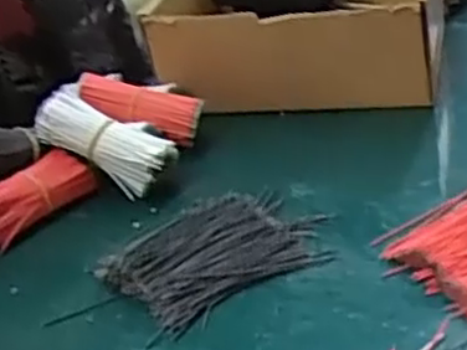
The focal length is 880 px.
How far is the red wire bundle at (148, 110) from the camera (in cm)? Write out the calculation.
Endpoints: (79, 92), (198, 123)
Real size ≈ 9.0 cm
Size in pixels = √((198 − 79)² + (123 − 92)²) = 123 px
Depth = focal length × real size ÷ size in pixels = 880 × 9.0 ÷ 123 = 64.4 cm
